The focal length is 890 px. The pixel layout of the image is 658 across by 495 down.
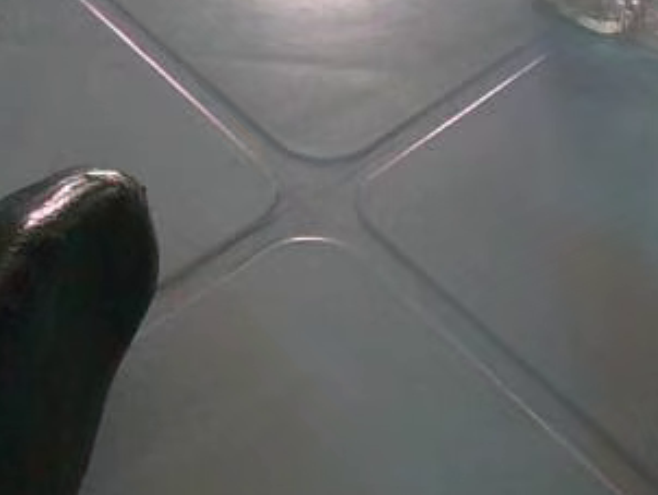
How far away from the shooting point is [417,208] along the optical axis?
0.138 meters

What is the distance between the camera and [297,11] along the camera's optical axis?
0.182 m

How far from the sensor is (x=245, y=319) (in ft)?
0.394

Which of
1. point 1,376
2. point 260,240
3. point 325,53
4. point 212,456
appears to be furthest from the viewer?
point 325,53

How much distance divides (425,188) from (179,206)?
3.9 centimetres

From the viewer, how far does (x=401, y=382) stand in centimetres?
11.3

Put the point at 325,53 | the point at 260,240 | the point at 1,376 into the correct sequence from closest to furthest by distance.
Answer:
the point at 1,376
the point at 260,240
the point at 325,53

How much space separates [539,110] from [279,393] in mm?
79

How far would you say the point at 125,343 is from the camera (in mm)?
102

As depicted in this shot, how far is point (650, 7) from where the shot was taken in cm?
16.2

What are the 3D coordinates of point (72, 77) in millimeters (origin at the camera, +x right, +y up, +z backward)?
(-47, 31, -161)

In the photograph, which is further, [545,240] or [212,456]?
[545,240]

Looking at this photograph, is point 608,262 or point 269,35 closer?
point 608,262

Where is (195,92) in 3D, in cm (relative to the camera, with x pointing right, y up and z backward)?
(-2.4, 2.8, -15.8)

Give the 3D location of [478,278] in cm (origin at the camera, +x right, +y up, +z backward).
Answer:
(2.2, -0.4, -12.7)

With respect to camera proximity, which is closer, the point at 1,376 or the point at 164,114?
the point at 1,376

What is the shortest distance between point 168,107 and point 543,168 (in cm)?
6.6

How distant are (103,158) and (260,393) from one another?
0.054m

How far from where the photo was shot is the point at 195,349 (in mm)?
116

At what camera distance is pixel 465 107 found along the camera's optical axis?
0.159m

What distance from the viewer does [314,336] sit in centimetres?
11.9

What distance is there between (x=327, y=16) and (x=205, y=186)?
60mm
